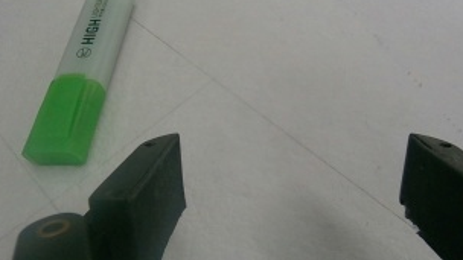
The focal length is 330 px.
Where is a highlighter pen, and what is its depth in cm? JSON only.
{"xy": [58, 143], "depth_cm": 13.8}
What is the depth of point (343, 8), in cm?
20.8
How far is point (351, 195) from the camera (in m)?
0.141
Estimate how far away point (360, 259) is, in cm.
12.8
